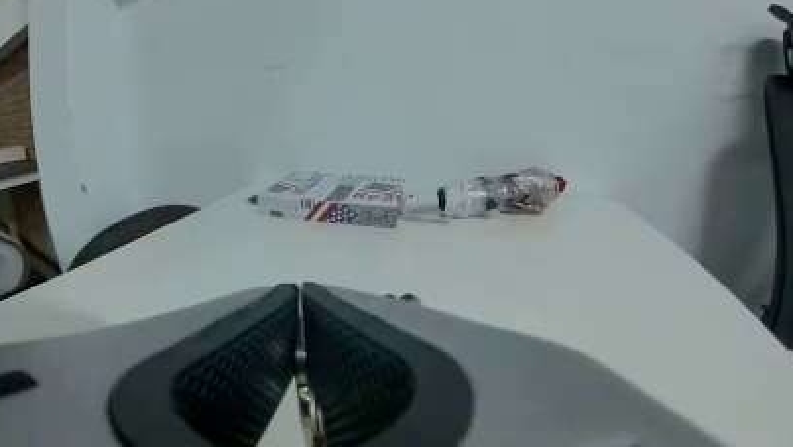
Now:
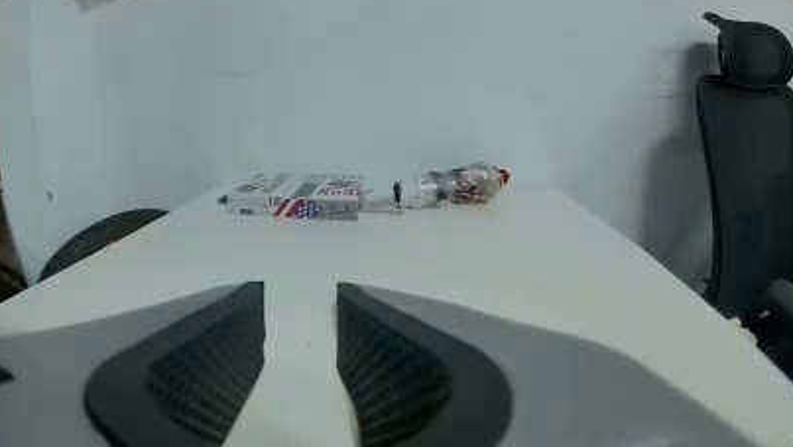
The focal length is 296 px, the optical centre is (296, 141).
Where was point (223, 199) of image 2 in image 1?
[253, 199]
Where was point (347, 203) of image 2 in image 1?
[385, 209]
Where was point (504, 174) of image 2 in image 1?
[560, 182]
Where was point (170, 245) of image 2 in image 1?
[198, 244]
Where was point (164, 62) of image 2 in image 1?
[199, 56]
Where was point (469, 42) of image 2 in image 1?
[521, 34]
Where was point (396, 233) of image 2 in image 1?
[439, 243]
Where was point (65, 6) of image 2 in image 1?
[102, 3]
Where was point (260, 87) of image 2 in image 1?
[296, 82]
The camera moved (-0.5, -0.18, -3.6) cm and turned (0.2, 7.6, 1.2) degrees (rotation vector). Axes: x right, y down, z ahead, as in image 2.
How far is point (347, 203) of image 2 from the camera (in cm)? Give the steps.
Match in image 1: (385, 209)
Lens distortion: small
Corrected for the turn = (385, 209) rotated by (-0.2, -7.6, -1.2) degrees = (345, 207)
Parallax in y = 207 - 203 = 4 px, too small to triangulate
Depth by eye ≈ 51.0 cm
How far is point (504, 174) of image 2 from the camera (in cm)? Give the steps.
Match in image 1: (560, 182)
Lens distortion: too large to triangulate
Depth by eye ≈ 52.3 cm
